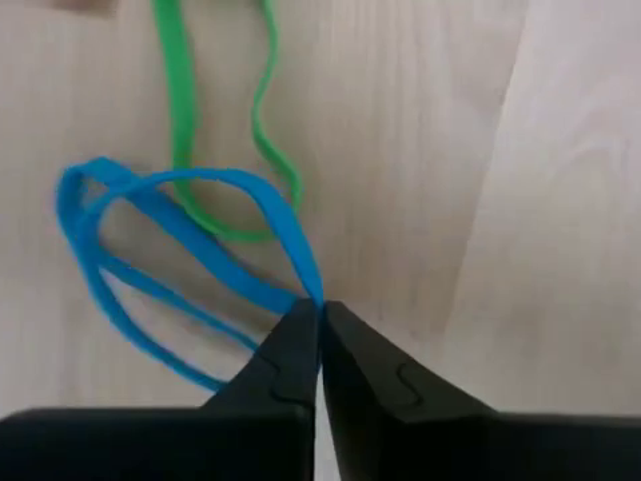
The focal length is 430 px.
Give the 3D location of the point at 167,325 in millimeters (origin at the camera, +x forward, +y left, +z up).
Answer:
(115, 42, -23)

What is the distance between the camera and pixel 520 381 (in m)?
0.121

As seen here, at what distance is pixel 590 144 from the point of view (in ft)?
0.356

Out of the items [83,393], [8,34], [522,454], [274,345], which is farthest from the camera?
[83,393]

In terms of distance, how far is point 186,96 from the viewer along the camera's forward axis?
0.332ft

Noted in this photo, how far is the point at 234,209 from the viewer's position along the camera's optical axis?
4.28 inches

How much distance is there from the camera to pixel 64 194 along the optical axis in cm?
10.5

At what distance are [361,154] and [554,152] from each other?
0.046 meters

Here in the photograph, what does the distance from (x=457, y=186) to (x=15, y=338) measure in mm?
128

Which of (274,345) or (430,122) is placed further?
(430,122)

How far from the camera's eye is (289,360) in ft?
0.237

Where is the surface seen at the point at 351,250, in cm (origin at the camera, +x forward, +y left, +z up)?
(11.2, -0.8, -0.3)

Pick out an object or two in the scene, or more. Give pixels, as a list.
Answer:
- green rubber band (174, 108)
- blue rubber band (72, 201)

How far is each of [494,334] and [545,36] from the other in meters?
0.073

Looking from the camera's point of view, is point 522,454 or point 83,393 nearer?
point 522,454

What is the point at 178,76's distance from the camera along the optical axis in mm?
100

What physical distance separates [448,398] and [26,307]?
0.113 meters

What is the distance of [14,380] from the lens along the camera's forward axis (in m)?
0.118
